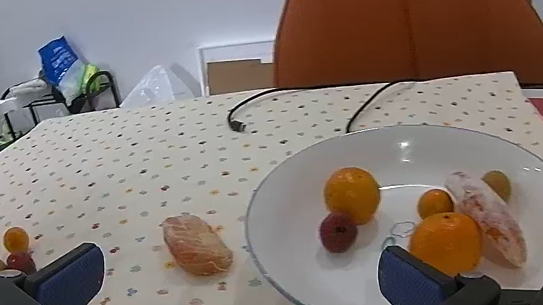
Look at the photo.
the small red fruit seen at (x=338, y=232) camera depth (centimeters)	25
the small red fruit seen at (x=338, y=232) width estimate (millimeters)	24
